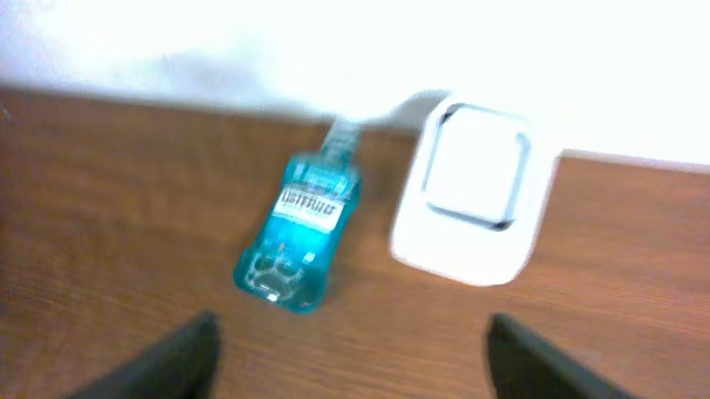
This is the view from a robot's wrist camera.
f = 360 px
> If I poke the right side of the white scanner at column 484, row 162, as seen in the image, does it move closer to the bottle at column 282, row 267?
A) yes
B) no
A
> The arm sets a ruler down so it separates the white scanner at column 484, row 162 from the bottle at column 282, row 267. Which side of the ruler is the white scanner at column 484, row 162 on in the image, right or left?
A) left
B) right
B
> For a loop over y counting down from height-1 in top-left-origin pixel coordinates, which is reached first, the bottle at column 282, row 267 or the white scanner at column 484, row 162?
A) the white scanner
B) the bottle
B
